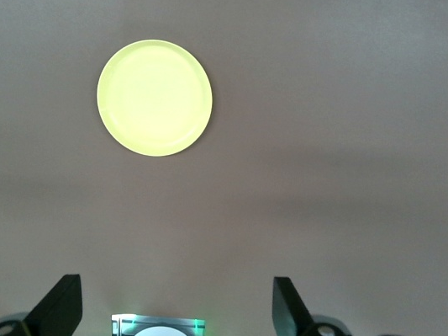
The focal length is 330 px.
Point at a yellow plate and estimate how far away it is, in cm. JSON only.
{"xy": [154, 89], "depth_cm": 53.0}
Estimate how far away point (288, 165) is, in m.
0.574
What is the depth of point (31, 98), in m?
0.538
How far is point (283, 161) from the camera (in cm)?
57.1
